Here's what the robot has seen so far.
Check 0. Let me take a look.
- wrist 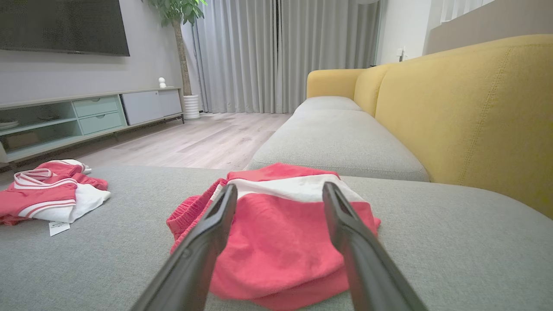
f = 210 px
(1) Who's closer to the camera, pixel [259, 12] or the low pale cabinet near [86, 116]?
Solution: low pale cabinet near [86, 116]
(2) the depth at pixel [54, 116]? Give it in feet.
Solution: 5.7
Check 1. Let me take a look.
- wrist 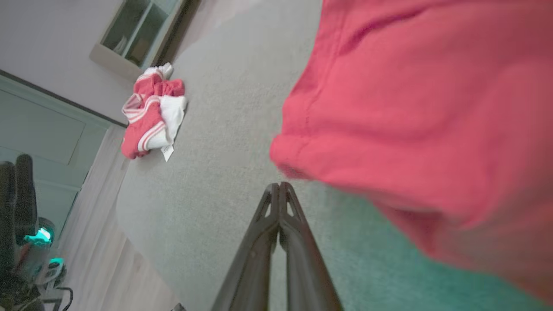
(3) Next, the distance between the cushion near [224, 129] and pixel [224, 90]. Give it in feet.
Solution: 0.2
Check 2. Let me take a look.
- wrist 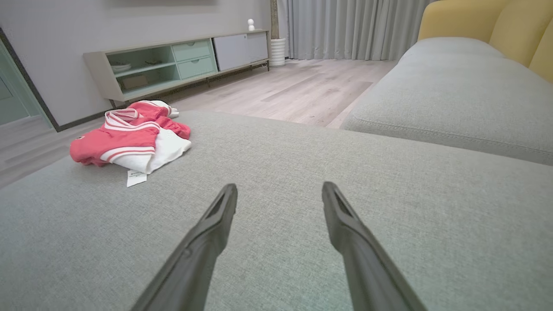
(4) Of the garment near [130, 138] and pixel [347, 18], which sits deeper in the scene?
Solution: pixel [347, 18]
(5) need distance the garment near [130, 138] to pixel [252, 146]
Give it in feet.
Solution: 0.6
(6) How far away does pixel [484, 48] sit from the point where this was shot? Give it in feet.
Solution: 4.2
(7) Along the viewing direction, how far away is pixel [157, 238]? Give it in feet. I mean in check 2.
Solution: 0.7
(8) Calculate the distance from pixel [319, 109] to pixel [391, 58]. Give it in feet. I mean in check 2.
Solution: 7.3
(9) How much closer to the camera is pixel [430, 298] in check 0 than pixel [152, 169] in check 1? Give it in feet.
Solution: 0.6
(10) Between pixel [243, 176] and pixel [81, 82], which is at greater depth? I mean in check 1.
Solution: pixel [81, 82]
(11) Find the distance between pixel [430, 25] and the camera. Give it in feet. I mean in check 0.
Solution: 4.6
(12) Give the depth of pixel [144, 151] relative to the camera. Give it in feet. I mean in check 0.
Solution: 6.2
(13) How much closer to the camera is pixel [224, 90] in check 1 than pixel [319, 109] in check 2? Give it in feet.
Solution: 4.2
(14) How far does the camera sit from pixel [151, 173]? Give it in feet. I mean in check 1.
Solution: 1.3
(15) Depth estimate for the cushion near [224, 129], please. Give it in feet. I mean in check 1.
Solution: 0.9
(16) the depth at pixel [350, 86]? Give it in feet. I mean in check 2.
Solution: 6.6
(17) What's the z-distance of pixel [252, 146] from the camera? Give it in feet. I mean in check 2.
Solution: 1.1
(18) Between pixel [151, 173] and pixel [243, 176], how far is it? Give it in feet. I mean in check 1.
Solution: 0.8
